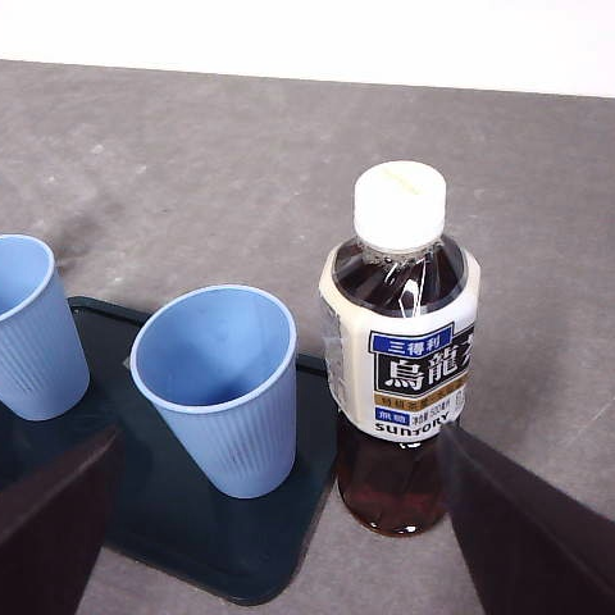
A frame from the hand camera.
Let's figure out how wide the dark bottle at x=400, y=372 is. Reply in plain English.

A gripper closing on the dark bottle at x=400, y=372 needs an opening of about 0.056 metres.

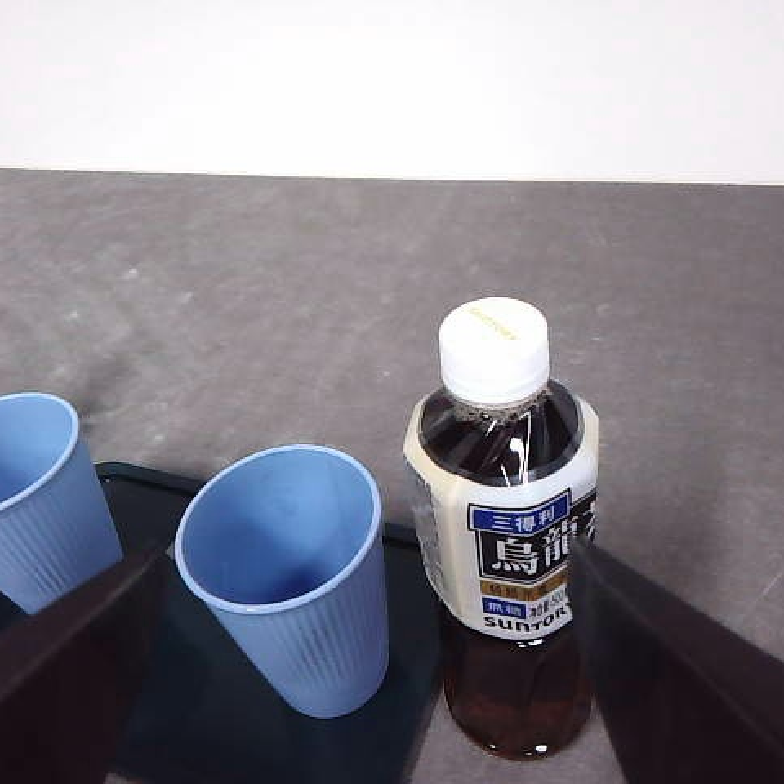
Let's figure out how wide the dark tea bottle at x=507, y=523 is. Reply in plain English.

A gripper closing on the dark tea bottle at x=507, y=523 needs an opening of about 0.056 metres.

